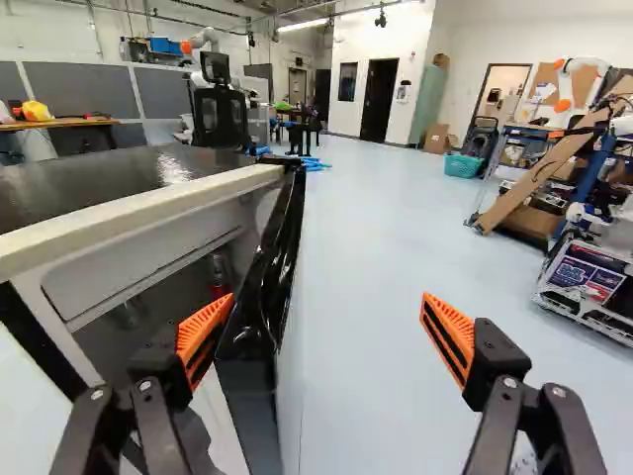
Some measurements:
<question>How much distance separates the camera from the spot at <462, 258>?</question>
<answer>1.78 metres</answer>
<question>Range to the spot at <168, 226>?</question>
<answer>0.38 metres</answer>
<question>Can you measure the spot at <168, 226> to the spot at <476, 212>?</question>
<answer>2.76 metres</answer>
